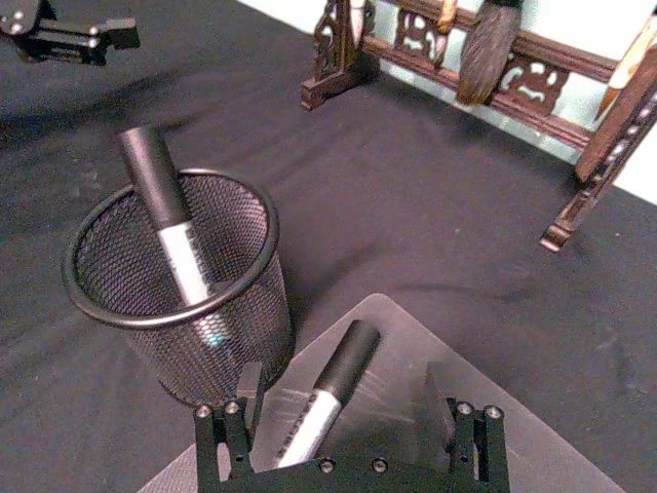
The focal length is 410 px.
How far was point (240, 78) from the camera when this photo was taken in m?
0.433

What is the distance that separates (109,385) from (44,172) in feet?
0.719

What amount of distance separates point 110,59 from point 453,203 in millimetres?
429

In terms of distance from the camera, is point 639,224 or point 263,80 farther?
point 263,80

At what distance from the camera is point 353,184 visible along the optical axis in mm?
326

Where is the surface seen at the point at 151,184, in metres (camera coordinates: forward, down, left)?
(0.176, -0.027, 0.076)

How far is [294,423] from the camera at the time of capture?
0.210m

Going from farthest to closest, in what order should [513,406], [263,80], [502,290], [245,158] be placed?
1. [263,80]
2. [245,158]
3. [502,290]
4. [513,406]

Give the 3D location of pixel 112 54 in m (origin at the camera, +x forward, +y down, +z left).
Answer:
(0.476, -0.228, 0.254)

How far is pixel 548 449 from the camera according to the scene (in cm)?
19.9

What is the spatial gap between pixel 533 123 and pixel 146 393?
0.306 metres

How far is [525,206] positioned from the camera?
12.09 inches

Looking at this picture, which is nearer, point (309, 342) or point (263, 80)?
point (309, 342)

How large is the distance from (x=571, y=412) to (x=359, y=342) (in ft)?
0.384

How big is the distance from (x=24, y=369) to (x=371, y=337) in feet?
0.654

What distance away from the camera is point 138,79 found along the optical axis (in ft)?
1.434

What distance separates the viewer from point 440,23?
28.4 cm

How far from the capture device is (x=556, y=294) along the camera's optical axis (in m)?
0.257

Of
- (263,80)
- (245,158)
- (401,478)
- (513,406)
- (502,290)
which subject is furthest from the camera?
(263,80)

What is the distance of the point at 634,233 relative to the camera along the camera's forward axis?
28.9 cm

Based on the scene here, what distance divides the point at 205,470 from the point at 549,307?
0.730 ft

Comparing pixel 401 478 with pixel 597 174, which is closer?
pixel 401 478

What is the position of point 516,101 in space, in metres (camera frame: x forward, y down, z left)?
(0.291, -0.105, -0.138)
